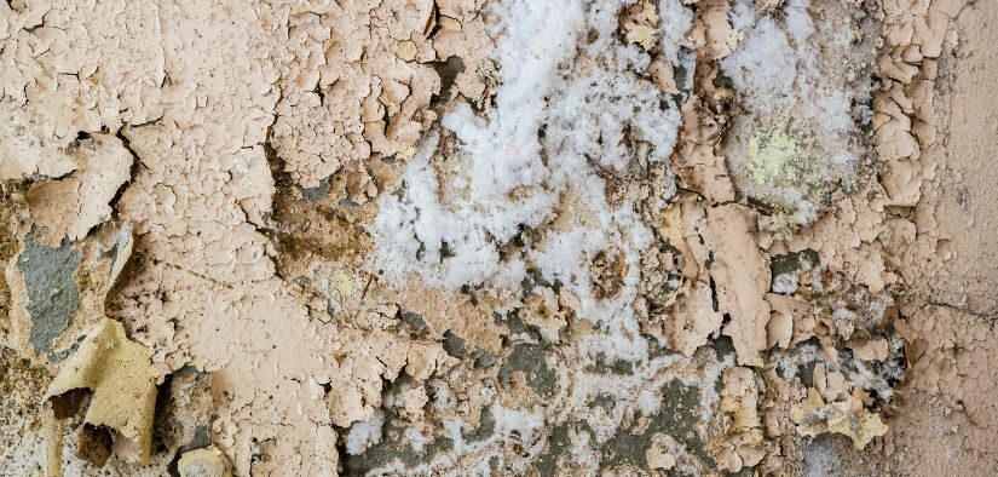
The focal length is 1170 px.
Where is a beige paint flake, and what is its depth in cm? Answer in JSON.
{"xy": [739, 279], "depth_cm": 72.2}
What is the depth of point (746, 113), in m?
0.725
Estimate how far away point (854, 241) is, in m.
0.721
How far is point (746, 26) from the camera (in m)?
0.719
